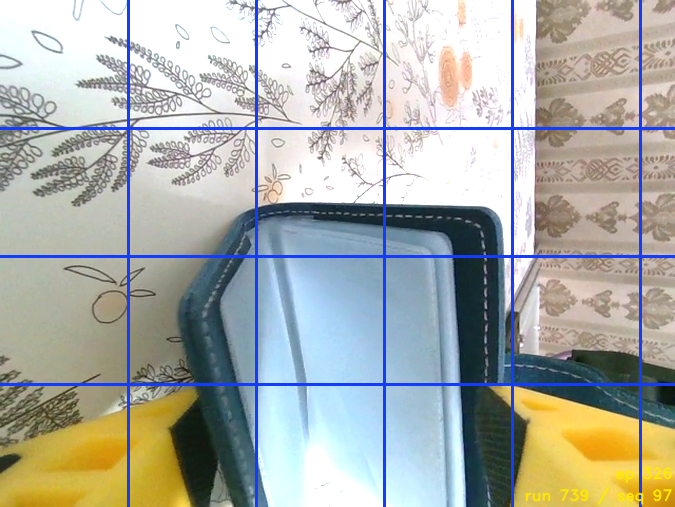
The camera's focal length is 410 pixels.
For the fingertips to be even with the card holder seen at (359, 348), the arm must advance 21 mm.
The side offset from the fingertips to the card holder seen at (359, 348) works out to 3 mm to the right.
